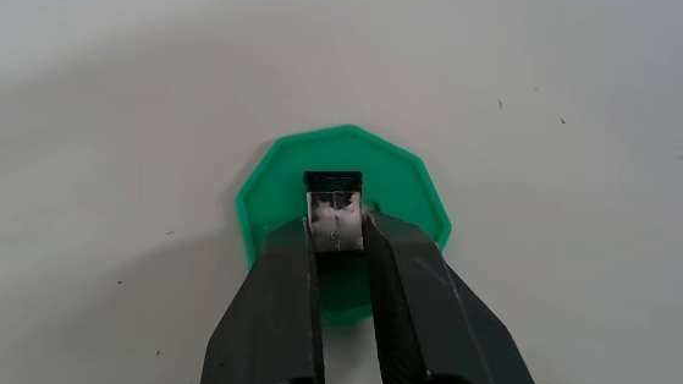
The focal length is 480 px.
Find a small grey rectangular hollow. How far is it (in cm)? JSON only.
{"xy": [334, 195], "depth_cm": 11.2}
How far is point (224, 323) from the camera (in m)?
0.07
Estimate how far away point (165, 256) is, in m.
0.12
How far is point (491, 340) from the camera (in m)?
0.06
